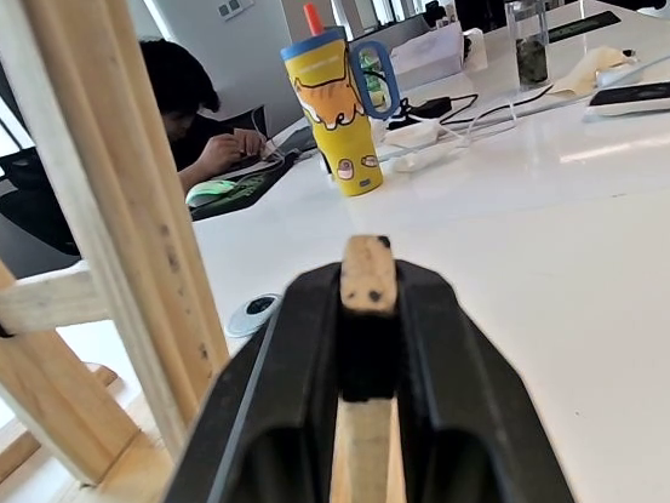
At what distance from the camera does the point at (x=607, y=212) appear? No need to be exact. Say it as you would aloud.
twenty-nine centimetres
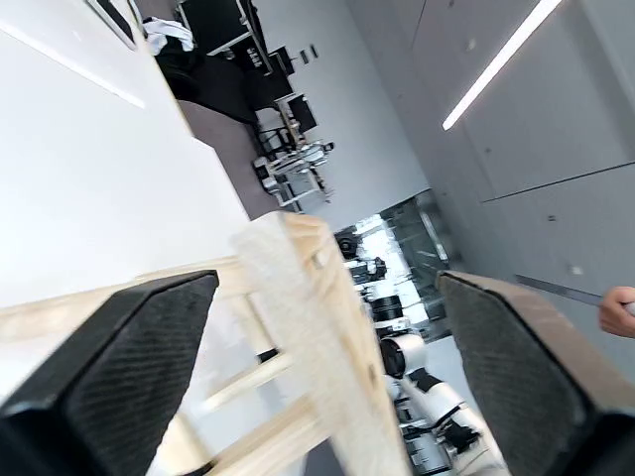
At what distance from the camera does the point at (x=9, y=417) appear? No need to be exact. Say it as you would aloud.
four centimetres
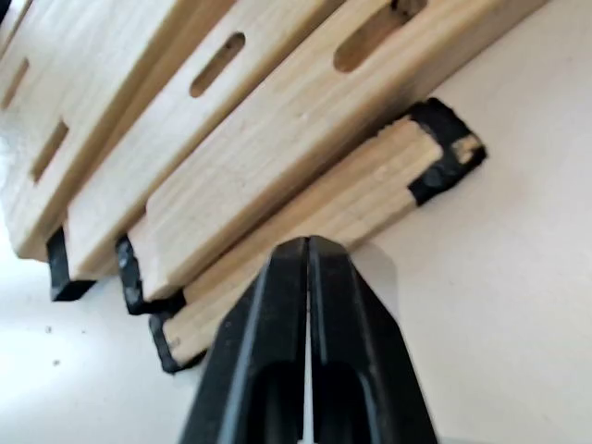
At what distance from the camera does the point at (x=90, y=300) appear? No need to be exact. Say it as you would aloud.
sixteen centimetres
